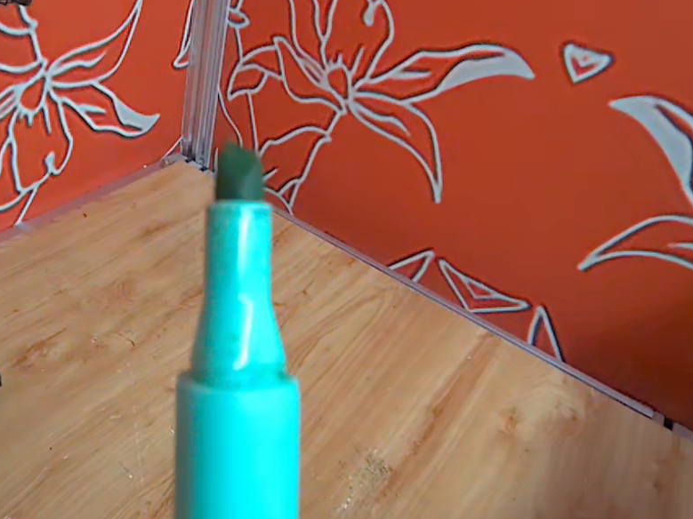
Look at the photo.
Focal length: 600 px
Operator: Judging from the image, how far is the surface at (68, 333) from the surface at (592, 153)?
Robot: 53.8 centimetres
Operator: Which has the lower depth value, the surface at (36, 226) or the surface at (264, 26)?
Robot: the surface at (36, 226)
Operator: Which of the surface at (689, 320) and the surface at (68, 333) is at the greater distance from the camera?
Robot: the surface at (689, 320)
